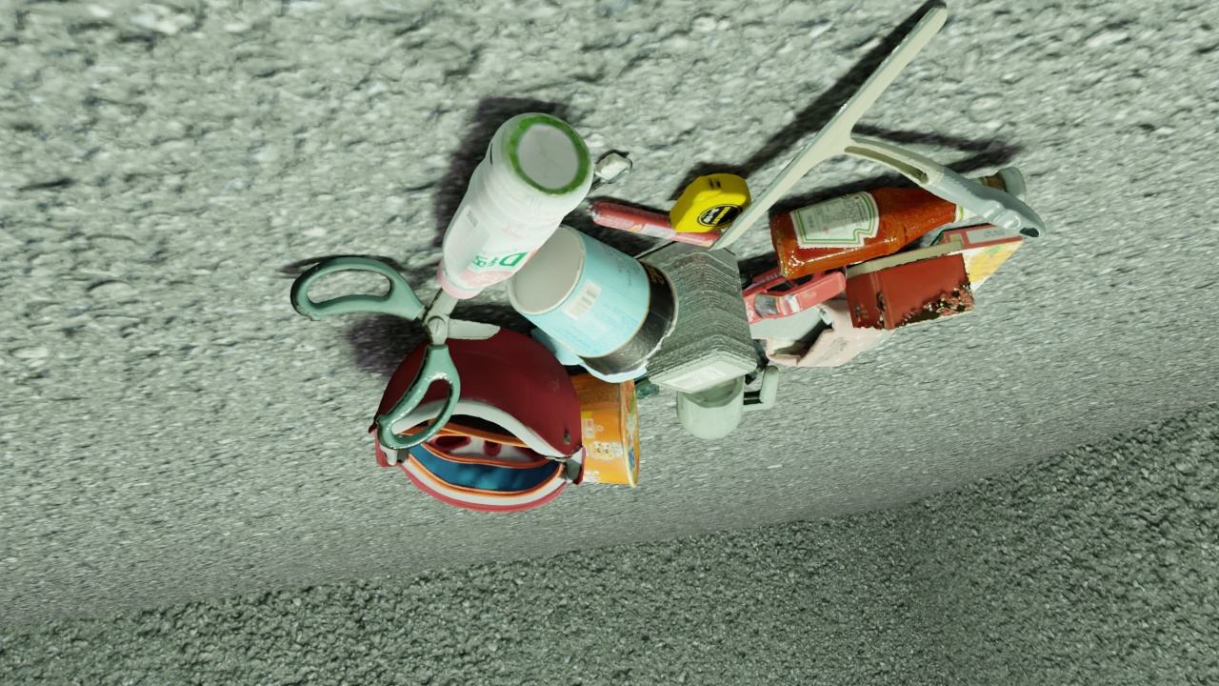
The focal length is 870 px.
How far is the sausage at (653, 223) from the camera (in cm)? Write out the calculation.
Edges: (587, 208), (715, 240)
True size ~ 10.8 cm
Size in the image = sqrt((715 - 587)**2 + (240 - 208)**2) = 132 px
Distance = focal length * true size / size in the image = 870 * 10.8 / 132 = 71.2 cm
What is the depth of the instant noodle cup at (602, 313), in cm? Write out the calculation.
Edges: (538, 250), (659, 348)
True size ~ 13.0 cm
Size in the image = sqrt((659 - 538)**2 + (348 - 250)**2) = 156 px
Distance = focal length * true size / size in the image = 870 * 13.0 / 156 = 72.5 cm
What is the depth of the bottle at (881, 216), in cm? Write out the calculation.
Edges: (773, 246), (1023, 183)
True size ~ 21.8 cm
Size in the image = sqrt((1023 - 773)**2 + (246 - 183)**2) = 258 px
Distance = focal length * true size / size in the image = 870 * 21.8 / 258 = 73.5 cm
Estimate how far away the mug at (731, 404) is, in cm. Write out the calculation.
Edges: (679, 419), (777, 389)
True size ~ 12.4 cm
Size in the image = sqrt((777 - 679)**2 + (419 - 389)**2) = 102 px
Distance = focal length * true size / size in the image = 870 * 12.4 / 102 = 105.8 cm
